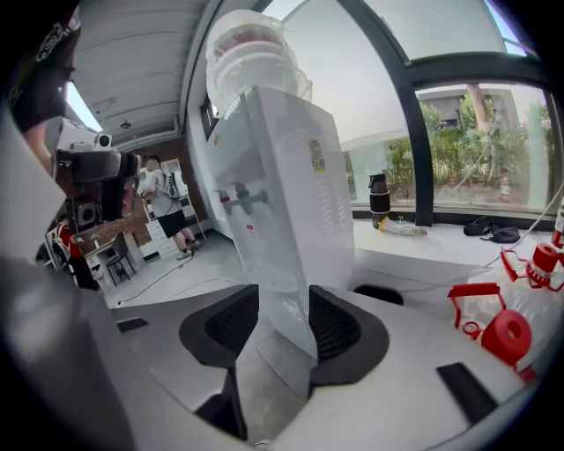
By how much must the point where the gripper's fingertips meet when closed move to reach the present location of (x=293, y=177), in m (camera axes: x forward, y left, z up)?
(0.104, -0.026, 0.127)

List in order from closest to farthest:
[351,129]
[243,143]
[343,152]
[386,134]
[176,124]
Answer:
1. [243,143]
2. [386,134]
3. [351,129]
4. [343,152]
5. [176,124]

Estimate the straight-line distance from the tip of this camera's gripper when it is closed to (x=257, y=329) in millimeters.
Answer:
738

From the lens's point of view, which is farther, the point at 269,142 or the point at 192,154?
the point at 192,154

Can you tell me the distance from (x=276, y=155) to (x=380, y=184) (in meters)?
0.518

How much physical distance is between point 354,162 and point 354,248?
53.1 cm

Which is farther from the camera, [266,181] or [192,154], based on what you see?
[192,154]

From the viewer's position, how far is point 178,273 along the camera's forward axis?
1.422m

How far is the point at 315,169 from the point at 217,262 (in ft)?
5.263

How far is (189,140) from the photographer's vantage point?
224.9cm

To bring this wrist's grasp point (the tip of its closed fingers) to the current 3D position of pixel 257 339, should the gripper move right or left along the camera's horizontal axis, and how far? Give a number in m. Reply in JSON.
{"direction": "left", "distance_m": 0.112}

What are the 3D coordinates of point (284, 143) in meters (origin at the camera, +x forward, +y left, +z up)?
(0.194, -0.005, 0.127)

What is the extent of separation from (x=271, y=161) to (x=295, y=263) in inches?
7.03

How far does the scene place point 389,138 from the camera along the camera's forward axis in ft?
1.562

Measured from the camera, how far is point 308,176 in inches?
9.35

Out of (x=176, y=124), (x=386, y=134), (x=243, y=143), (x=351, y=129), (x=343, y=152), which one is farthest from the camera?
(x=176, y=124)

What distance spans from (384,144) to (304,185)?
24.91 inches

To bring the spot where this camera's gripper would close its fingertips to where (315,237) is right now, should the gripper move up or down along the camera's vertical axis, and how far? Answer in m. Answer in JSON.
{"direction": "up", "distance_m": 0.025}

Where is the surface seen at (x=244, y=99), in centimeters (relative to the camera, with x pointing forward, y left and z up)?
(16.7, 5.9, 19.8)

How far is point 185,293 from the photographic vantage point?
1017 mm

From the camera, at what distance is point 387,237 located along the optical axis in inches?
17.94

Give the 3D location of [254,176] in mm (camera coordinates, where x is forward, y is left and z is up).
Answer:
(231, 49, 84)

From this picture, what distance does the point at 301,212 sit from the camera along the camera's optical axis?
227mm

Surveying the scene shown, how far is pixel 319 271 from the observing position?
27.4 centimetres

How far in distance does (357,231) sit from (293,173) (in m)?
0.506

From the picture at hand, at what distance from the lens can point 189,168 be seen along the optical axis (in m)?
2.732

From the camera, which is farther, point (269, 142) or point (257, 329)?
point (257, 329)
